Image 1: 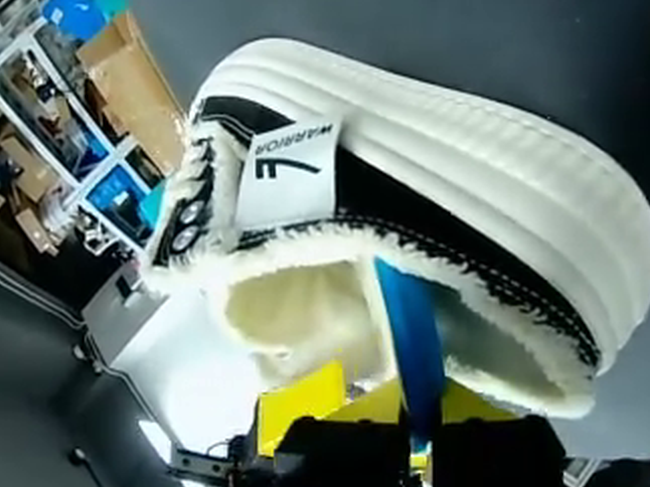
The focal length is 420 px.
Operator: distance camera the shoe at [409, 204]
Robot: 9.7 cm
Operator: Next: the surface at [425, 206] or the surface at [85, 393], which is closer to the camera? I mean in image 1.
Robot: the surface at [425, 206]
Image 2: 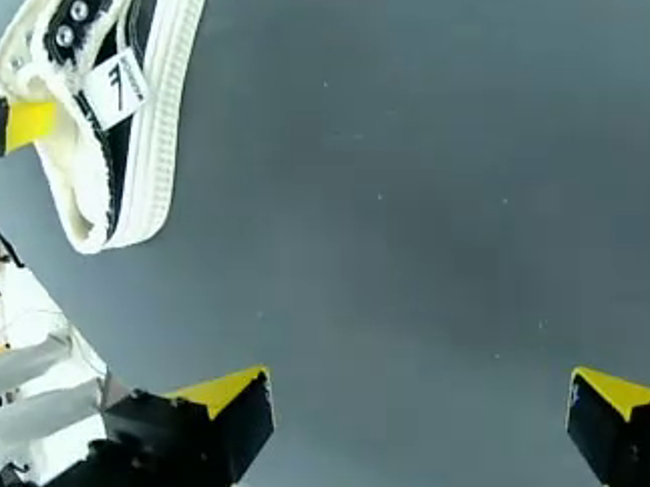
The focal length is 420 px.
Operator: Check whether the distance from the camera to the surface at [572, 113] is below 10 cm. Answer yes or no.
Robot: no
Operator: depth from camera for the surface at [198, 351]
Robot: 26.8 cm
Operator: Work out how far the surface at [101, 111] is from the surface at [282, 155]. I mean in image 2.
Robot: 10.9 cm
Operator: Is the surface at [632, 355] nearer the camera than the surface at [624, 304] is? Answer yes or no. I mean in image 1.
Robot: no
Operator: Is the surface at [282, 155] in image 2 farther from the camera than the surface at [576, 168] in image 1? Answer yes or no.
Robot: yes
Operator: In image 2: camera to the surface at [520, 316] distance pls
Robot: 17.9 cm
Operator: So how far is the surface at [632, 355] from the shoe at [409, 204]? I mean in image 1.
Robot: 12.6 cm
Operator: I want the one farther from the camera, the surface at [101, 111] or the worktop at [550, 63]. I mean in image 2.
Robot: the surface at [101, 111]
